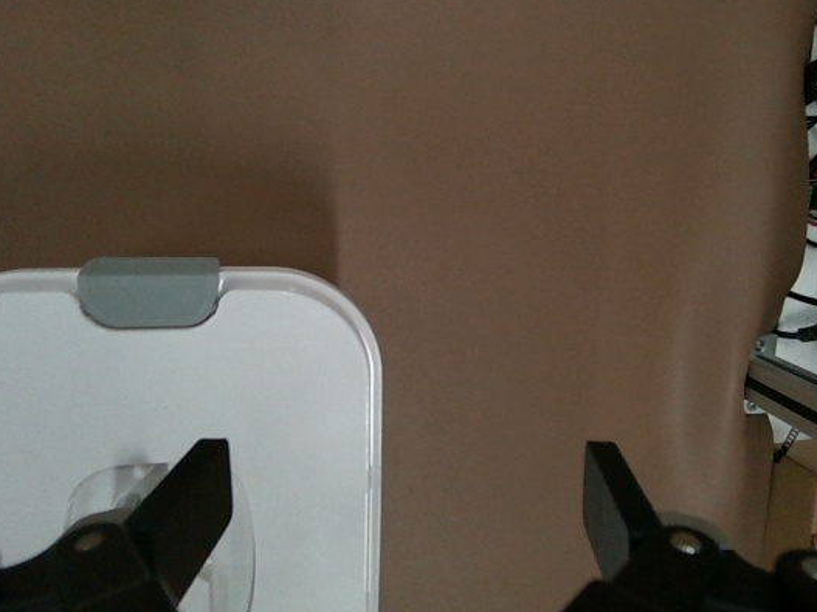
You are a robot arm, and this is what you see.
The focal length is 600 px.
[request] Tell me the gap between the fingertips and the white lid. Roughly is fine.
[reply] 230 millimeters
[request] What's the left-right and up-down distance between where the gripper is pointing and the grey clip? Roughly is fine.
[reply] 148 millimeters left; 27 millimeters up
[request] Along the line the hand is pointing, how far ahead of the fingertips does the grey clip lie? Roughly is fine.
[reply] 134 millimeters
